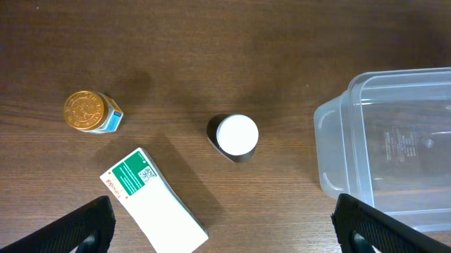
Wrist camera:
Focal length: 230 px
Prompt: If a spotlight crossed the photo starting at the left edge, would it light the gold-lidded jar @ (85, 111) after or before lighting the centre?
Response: Before

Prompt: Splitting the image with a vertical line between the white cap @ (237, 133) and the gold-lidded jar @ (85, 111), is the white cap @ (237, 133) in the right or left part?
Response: Right

